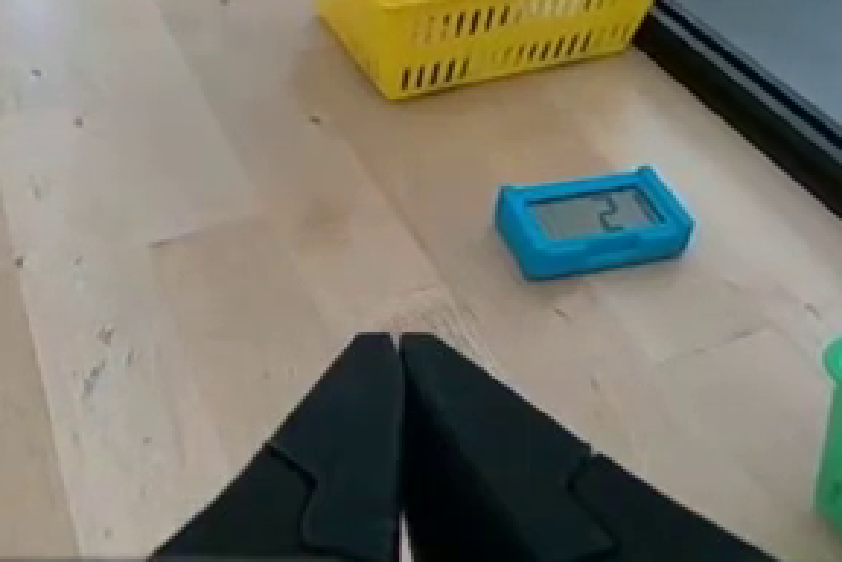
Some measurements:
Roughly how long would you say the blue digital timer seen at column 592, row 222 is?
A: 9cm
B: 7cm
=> B
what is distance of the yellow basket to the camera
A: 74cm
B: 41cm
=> B
